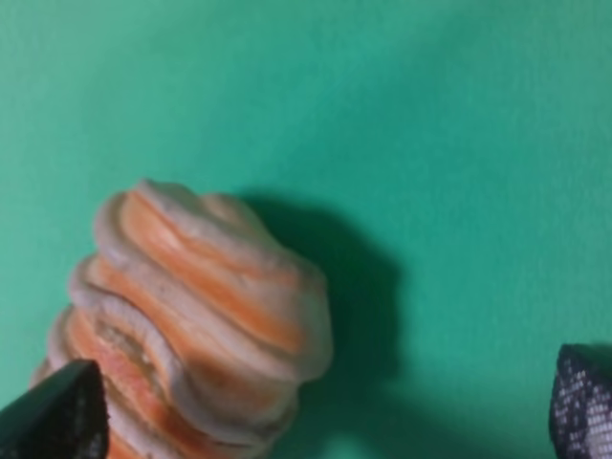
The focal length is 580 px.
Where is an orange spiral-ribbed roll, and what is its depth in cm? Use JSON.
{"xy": [201, 317], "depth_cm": 13.0}
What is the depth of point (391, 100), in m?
0.15
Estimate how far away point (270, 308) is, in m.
0.13
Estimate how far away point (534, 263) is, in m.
0.14
